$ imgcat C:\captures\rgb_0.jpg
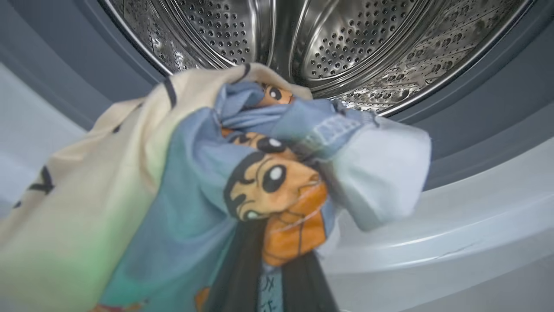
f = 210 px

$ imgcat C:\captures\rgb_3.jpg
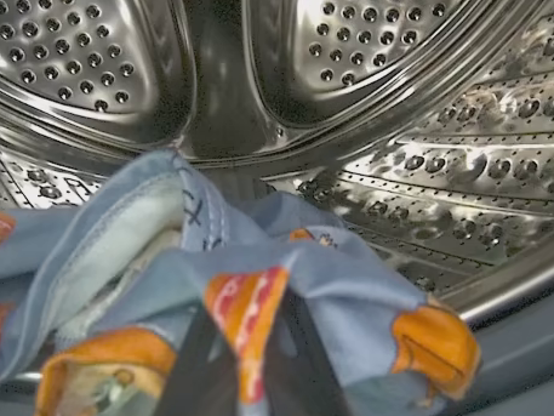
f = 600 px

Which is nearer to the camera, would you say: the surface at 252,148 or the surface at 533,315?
surface at 533,315

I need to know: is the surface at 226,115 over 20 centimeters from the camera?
Yep.

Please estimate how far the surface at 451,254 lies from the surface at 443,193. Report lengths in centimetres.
4.9

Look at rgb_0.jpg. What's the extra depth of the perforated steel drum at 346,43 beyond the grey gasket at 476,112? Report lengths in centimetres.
27.0

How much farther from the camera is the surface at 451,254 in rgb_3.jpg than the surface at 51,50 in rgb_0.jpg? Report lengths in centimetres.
23.9

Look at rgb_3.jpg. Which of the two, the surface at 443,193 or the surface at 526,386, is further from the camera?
surface at 443,193

